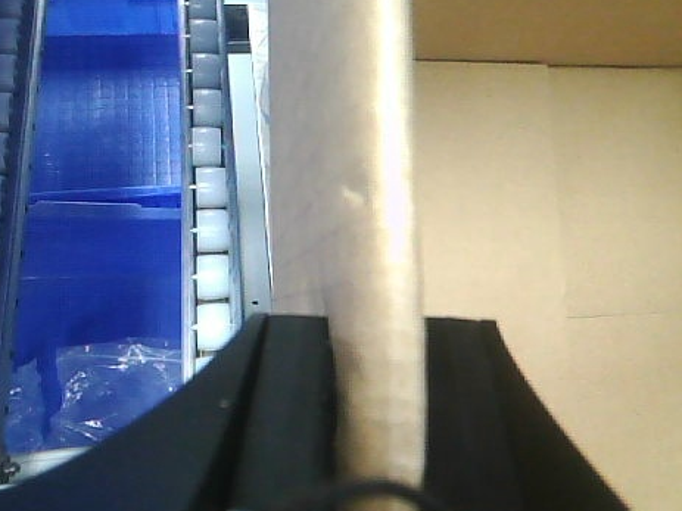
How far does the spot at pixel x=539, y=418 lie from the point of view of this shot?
93 mm

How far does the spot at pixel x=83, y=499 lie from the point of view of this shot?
69 mm

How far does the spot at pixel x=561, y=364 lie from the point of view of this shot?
346 mm

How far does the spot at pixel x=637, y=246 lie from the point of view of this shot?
363 mm

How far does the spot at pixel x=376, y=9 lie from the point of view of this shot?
102 mm

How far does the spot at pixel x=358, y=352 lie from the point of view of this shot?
97 mm

